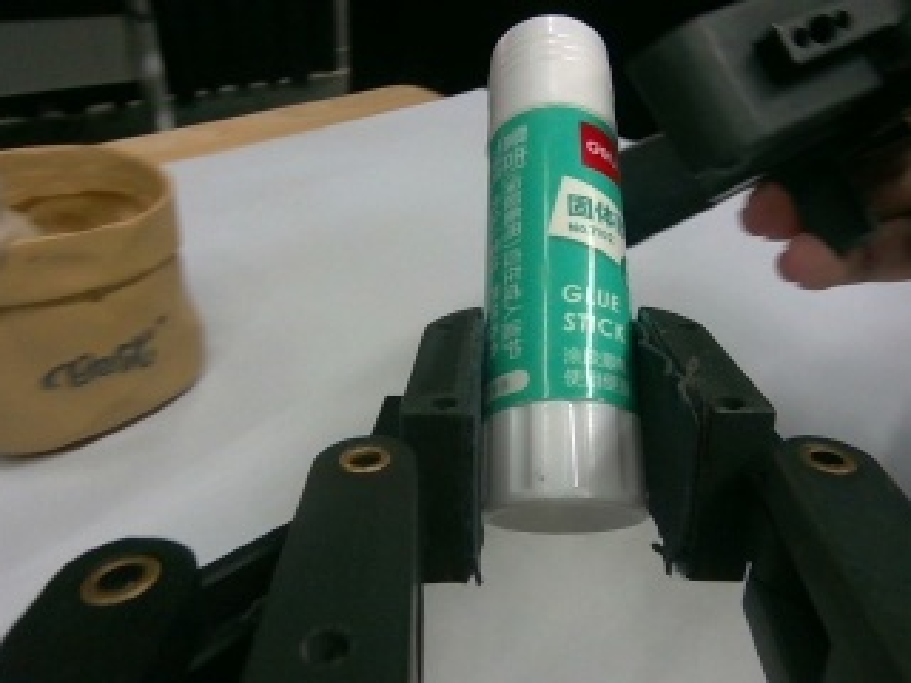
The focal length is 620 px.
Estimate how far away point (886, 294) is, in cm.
37.5
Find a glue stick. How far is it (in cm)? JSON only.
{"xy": [562, 422], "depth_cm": 7.7}
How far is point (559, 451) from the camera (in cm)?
7.6
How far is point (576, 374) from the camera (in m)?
0.079
